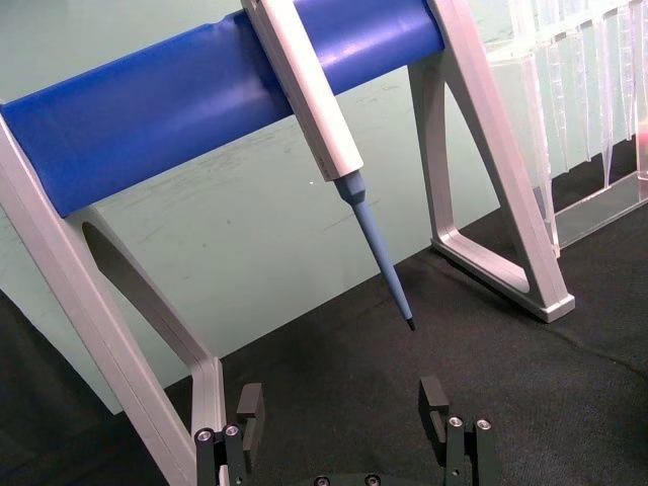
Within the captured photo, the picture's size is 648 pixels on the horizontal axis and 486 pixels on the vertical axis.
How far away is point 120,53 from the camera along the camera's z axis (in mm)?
558

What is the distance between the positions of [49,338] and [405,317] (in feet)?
1.94

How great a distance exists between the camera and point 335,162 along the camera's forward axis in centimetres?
22.6

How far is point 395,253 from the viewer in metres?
0.81

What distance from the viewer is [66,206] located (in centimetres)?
23.2

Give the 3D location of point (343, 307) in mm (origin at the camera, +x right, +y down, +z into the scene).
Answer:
(19, 73, 413)

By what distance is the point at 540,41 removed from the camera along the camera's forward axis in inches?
12.15

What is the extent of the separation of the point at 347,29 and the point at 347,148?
0.274ft

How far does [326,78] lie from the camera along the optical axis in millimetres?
247

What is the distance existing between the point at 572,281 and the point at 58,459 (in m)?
0.48

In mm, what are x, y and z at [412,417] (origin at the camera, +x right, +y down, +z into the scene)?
(60, 124, 272)

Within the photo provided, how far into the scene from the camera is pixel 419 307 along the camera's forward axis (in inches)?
14.46

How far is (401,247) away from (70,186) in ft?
2.15

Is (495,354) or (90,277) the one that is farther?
(495,354)

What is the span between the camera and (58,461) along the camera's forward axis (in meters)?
0.37

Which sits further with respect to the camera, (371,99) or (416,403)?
(371,99)

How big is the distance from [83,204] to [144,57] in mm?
94

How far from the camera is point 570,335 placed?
28.1 centimetres

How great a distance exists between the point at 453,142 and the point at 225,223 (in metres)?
0.46

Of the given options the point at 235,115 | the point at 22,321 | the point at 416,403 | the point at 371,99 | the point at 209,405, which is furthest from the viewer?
the point at 371,99

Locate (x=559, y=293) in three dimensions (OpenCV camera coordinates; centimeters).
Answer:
(17.4, 4.2, 29.5)

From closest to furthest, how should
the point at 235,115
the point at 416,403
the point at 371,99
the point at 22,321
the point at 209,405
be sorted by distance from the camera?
the point at 235,115, the point at 416,403, the point at 209,405, the point at 22,321, the point at 371,99
